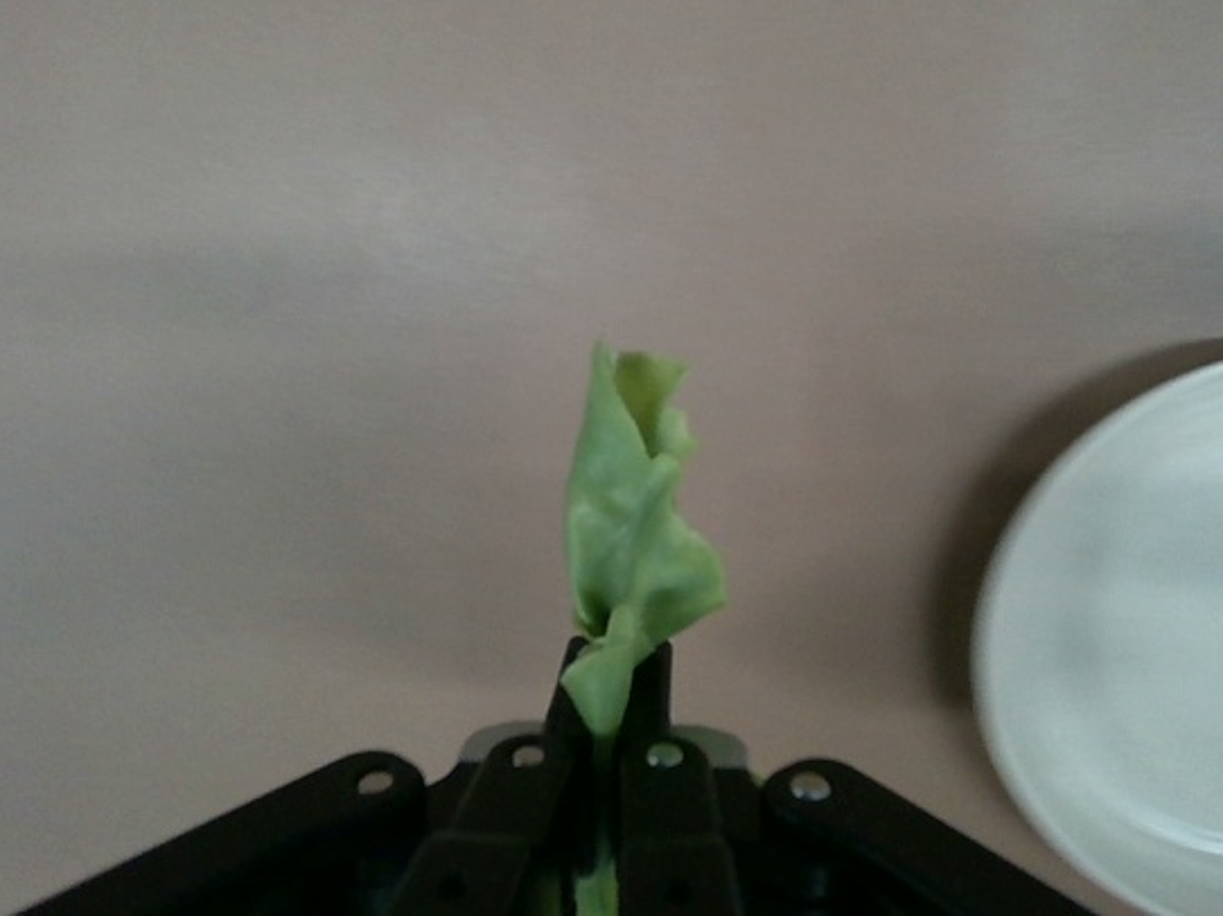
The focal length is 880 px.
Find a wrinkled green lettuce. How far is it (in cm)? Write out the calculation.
Position in the image: (648, 576)
Opposite edges: (567, 540), (707, 543)
Size in the image = √((707 - 567)² + (543 - 540)²) = 140 px
Physical size ≈ 2.4 cm
Depth = focal length · physical size / size in the image = 880 · 2.4 / 140 = 15.1 cm
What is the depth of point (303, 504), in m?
0.336
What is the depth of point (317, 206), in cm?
31.6
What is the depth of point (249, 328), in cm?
32.7
